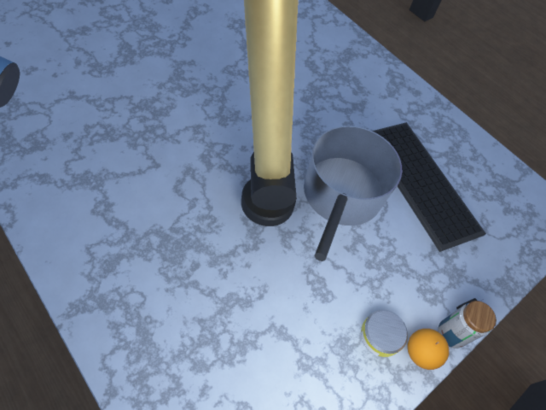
Give me the range from the camera to the pot at <351, 174>. -> 1076 mm.
Please compare the jar at <467, 324> and the keyboard at <431, 191> and say which is nearer to the camera. -> The jar.
Relative to the camera, is point <66, 313> farther off than point <457, 231>? -> No.
Need the farther of the can at <384, 333> and point <472, 365> from the camera. -> Point <472, 365>.
Roughly how far is point <351, 233> from the jar at <467, 324> in the actual scene? -> 304 mm.
